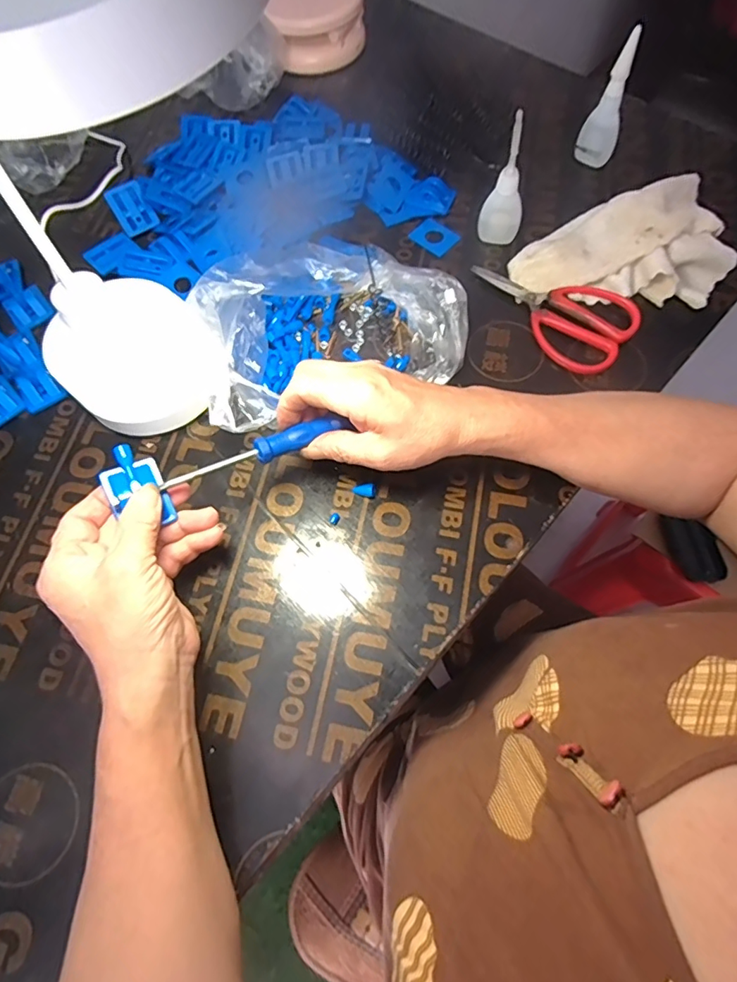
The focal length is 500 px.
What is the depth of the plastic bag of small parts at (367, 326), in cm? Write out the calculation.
Edges: (216, 348), (466, 292)
Real size parallel to the image plane ≈ 20.8 cm
Size in pixels = √((466 - 216)² + (348 - 292)²) = 256 px
Depth = focal length · real size / size in pixels = 500 · 20.8 / 256 = 40.6 cm
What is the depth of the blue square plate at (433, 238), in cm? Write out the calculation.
Edges: (417, 226), (451, 249)
Real size parallel to the image plane ≈ 4.0 cm
Size in pixels = √((451 - 417)² + (249 - 226)²) = 41 px
Depth = focal length · real size / size in pixels = 500 · 4.0 / 41 = 48.8 cm
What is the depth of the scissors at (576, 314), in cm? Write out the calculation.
Edges: (477, 276), (637, 305)
Real size parallel to the image plane ≈ 14.1 cm
Size in pixels = √((637 - 477)² + (305 - 276)²) = 163 px
Depth = focal length · real size / size in pixels = 500 · 14.1 / 163 = 43.3 cm
